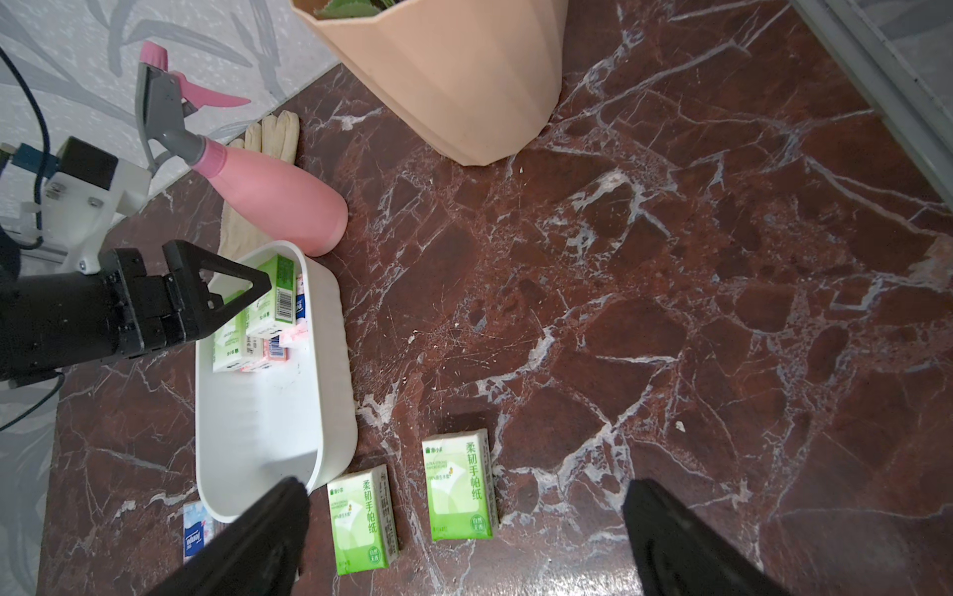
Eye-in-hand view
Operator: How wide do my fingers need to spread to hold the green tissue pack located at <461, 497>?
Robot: Something like 56 millimeters.
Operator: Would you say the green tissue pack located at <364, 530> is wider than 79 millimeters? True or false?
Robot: false
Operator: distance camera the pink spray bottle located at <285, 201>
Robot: The depth is 347 millimeters.
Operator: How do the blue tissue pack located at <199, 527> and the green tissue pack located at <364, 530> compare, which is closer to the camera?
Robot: The green tissue pack, I think.
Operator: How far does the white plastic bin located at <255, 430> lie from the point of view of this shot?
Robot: Somewhere near 393 millimeters.
